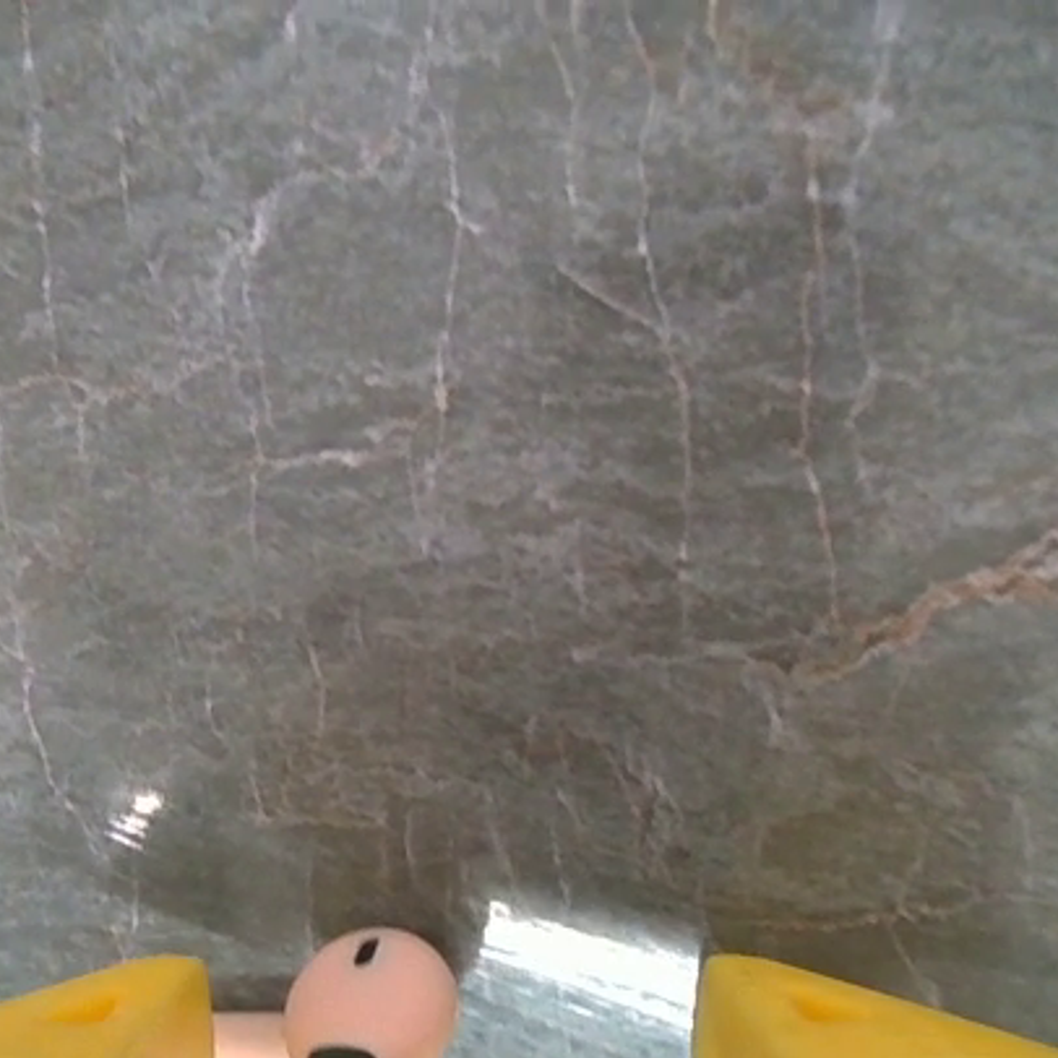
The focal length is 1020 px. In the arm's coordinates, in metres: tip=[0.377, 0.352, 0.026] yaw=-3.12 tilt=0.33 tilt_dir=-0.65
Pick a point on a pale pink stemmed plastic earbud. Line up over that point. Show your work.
Pale pink stemmed plastic earbud: at (371, 1017)
Spot straight below the gripper: (452, 1000)
Error right in the image ≈ -0.005 m
Error up in the image ≈ 0.003 m
Image right, in the arm's axes = (cos(yaw), sin(yaw)) = (cos(-3.12), sin(-3.12)) = (-1.000, -0.022)
Image up, in the arm's axes = (-sin(yaw), cos(yaw)) = (0.022, -1.000)
Move = error right · image right + error up · image up = -0.005 · (-1.000, -0.022) + 0.003 · (0.022, -1.000) = (0.005, -0.003) m
Target = tip + move = (0.377, 0.352) + (0.005, -0.003) = (0.382, 0.349) m
Distance to move = √(0.005² + (-0.003)²) = 0.006 m
Lined up already (within 0.02 m)? 0.006 < 0.02, so yes
